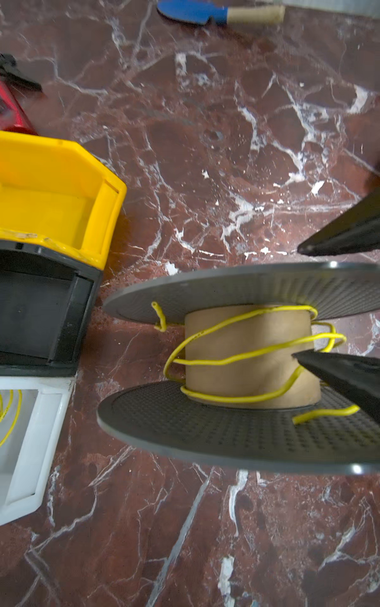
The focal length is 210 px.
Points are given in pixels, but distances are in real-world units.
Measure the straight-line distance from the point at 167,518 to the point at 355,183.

About 49.8 cm

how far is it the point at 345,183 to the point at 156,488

About 47.3 cm

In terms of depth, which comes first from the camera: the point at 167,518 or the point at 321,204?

The point at 167,518

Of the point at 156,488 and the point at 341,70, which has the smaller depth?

The point at 156,488

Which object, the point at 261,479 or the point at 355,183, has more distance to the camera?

The point at 355,183

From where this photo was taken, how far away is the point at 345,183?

About 32.4 cm

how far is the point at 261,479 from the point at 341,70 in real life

About 64.9 cm

